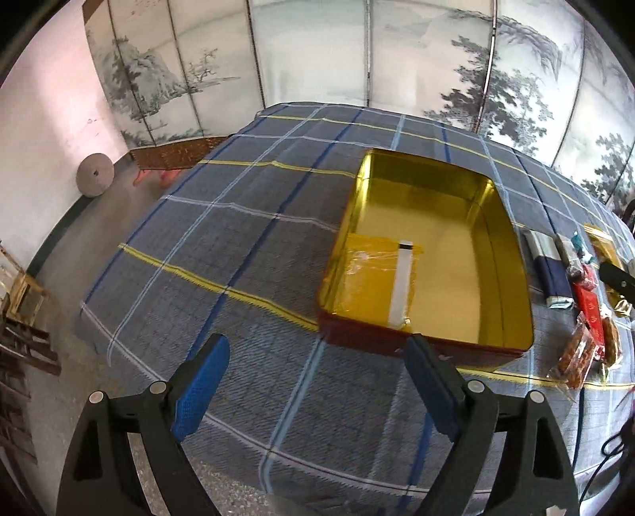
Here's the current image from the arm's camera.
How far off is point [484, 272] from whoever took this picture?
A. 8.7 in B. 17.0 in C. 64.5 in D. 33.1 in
A
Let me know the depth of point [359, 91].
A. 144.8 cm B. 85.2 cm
B
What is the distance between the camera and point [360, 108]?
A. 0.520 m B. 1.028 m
A
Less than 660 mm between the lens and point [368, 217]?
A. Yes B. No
A
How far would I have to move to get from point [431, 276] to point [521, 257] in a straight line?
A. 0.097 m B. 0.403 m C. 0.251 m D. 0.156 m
A
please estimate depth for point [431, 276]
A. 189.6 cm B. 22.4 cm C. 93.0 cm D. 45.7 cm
B
